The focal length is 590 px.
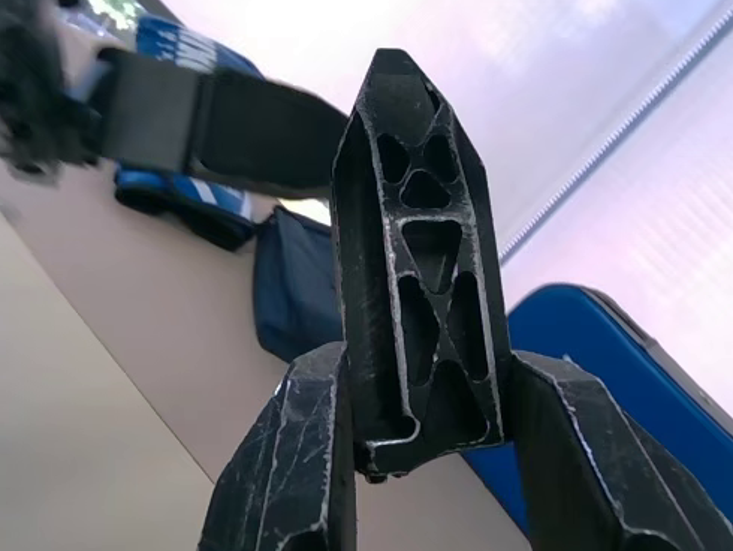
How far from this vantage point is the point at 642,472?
0.208 ft

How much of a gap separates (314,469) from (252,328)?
1.472 feet

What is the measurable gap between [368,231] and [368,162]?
0.012 metres

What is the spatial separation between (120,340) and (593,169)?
25.48 inches

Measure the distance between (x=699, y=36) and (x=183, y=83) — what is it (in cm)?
80.4

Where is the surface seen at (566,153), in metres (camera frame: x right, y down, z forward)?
(0.278, -0.168, 0.810)

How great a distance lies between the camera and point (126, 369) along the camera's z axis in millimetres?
366

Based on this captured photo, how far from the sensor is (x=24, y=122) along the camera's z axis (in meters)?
0.132

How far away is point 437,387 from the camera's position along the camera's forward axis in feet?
0.295

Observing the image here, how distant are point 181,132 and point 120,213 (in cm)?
39.2

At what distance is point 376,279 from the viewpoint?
0.315ft

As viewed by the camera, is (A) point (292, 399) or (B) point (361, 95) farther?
(B) point (361, 95)

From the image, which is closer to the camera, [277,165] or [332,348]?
[332,348]

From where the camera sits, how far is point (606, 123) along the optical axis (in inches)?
31.11

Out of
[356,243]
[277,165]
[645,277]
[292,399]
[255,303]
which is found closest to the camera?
[292,399]

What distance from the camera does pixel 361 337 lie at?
0.313 feet

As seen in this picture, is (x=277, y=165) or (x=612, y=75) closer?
(x=277, y=165)

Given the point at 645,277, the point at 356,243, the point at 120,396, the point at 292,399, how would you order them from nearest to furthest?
1. the point at 292,399
2. the point at 356,243
3. the point at 120,396
4. the point at 645,277

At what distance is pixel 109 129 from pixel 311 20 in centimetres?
86.2

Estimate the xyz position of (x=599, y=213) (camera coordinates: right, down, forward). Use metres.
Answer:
(0.317, -0.084, 0.789)

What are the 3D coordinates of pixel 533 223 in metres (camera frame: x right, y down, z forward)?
(0.235, -0.072, 0.820)

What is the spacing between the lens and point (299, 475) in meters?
0.064

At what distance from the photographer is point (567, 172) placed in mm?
809
